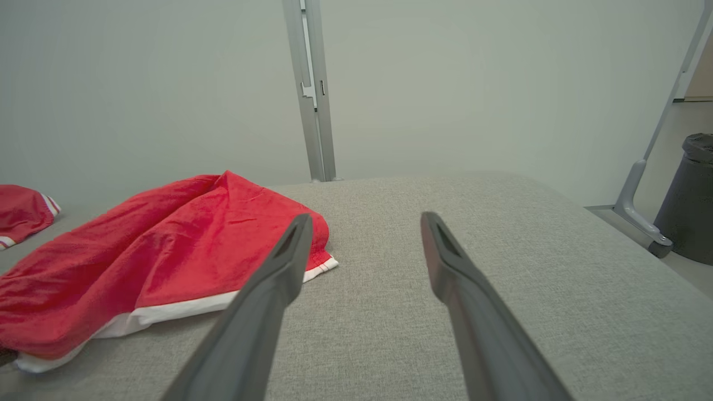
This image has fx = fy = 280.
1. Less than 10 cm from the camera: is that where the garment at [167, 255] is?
No.
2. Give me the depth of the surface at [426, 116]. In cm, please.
Approx. 74.0 cm.
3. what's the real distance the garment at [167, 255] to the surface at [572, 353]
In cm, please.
Approx. 33.4 cm.
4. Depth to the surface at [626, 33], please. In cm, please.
Approx. 65.5 cm.
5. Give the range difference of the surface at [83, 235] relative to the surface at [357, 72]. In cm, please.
Approx. -45.9 cm.
